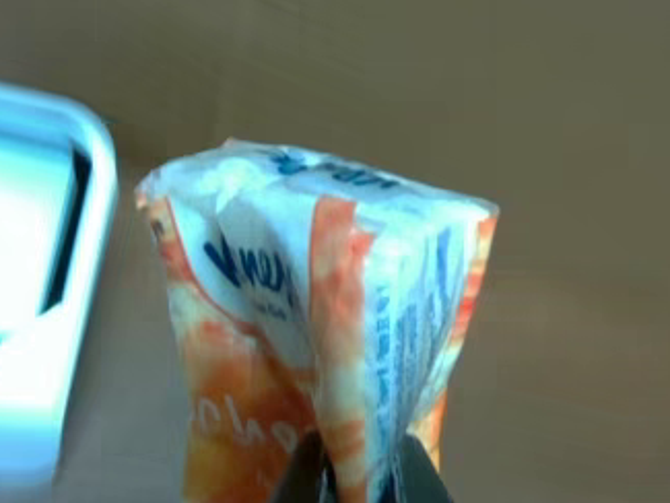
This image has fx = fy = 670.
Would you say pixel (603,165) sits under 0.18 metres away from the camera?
nope

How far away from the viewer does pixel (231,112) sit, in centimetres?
32.4 centimetres

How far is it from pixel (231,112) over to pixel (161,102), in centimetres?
3.4 centimetres

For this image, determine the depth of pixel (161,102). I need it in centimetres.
32.2 centimetres

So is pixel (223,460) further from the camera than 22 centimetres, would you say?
nope

